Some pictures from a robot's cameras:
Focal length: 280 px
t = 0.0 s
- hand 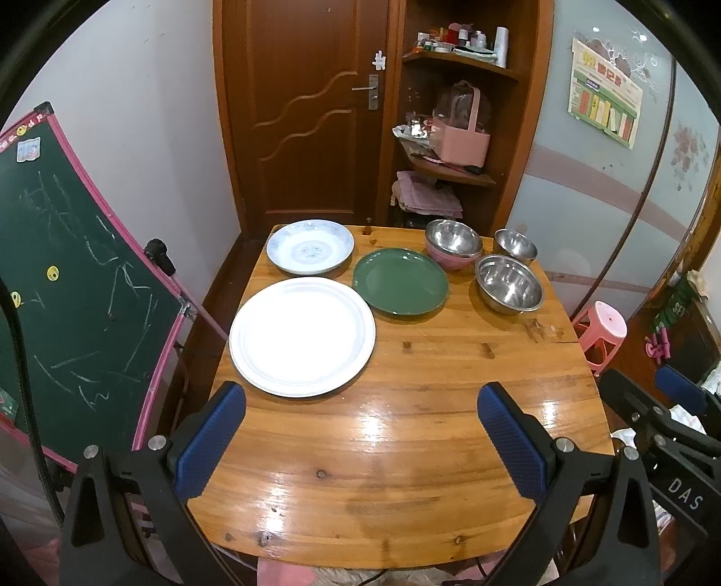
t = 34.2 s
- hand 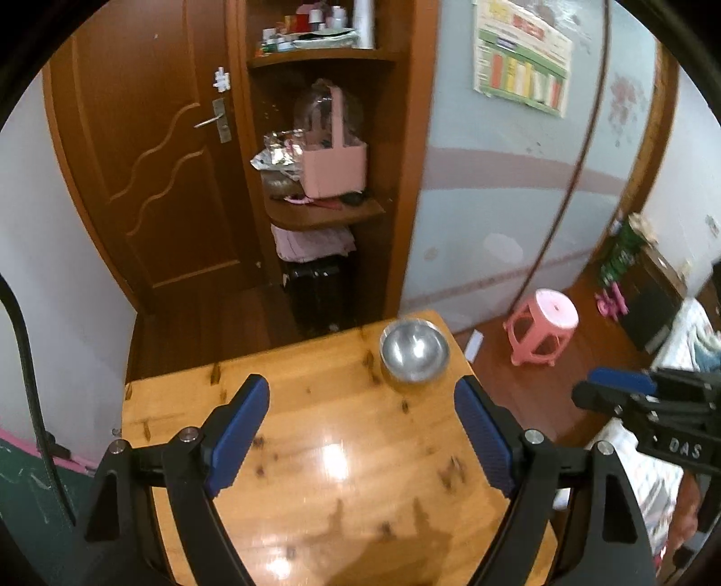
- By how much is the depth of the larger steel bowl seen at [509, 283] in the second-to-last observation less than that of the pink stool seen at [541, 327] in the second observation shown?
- 52.8 cm
